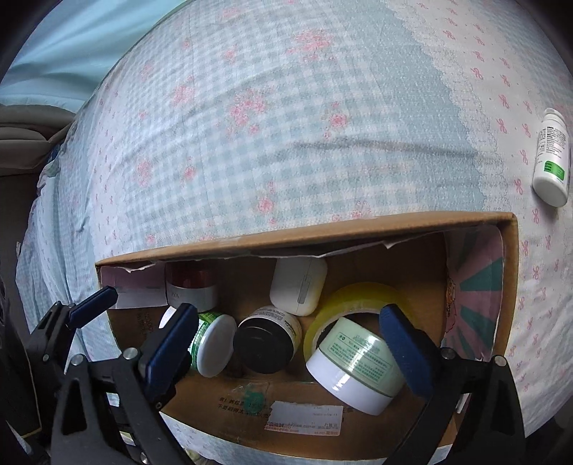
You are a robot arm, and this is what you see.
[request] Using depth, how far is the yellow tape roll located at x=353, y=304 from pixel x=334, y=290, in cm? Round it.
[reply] 4 centimeters.
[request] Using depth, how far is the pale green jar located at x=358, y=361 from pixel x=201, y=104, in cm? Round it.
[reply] 28 centimeters.
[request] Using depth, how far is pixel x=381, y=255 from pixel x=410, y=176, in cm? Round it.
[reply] 7 centimeters.
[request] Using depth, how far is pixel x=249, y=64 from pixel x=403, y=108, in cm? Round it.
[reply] 16 centimeters.
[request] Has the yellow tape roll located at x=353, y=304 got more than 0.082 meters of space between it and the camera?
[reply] Yes.
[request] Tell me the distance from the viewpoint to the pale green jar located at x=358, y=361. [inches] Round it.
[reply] 4 inches.
